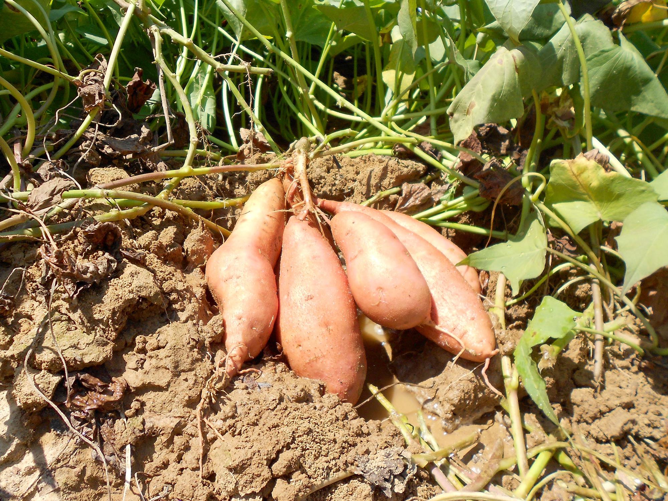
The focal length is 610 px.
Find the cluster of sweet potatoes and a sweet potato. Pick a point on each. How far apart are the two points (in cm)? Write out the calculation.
Cluster of sweet potatoes: at (332, 294), depth ≈ 51.2 cm
Sweet potato: at (249, 275), depth ≈ 51.4 cm
Offset in the image plane ≈ 7.2 cm
Depth offset = 51.4 − 51.2 = 0.2 cm
Distance = √(offset in the image plane² + depth offset²) = √(7.2² + 0.2²) = 7.2 cm
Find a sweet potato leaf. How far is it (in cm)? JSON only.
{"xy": [535, 336], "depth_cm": 45.1}
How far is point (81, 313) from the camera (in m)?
0.444
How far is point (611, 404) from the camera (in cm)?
47.0
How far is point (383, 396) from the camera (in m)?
0.509
